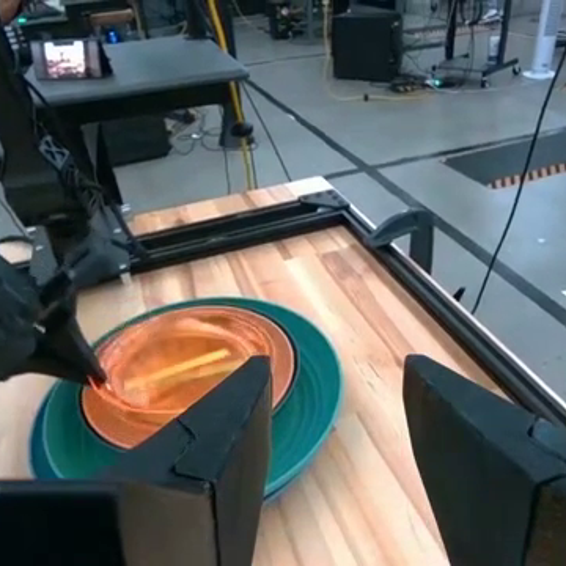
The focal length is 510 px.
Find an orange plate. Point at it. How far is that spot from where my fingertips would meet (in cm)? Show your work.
Where the fingertips would meet: at (346, 370), depth ≈ 10.9 cm
Orange plate: at (169, 356), depth ≈ 48.8 cm
Forward = object depth − fingertip depth = 48.8 − 10.9 = 37.9 cm
Right of the fingertips ≈ -13.3 cm
Down from the fingertips ≈ 5.0 cm
Straight-line distance = √(forward² + right² + down²) = √(37.9² + (-13.3)² + 5.0²) = 40.5 cm
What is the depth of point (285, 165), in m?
2.96
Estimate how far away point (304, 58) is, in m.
5.13
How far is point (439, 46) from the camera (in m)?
4.49
